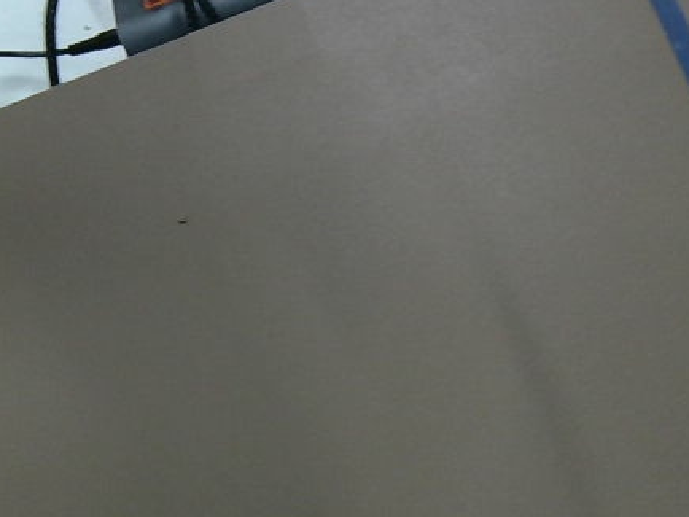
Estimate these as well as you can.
- measured depth of the spot at pixel (544, 404) (mm): 278
- the spot at pixel (156, 8) depth from viewpoint (mm): 350
- the spot at pixel (282, 279) z-depth (mm): 296
- depth of the spot at pixel (538, 489) (mm): 273
- range the spot at pixel (282, 279) to the spot at pixel (538, 489) (mm): 125
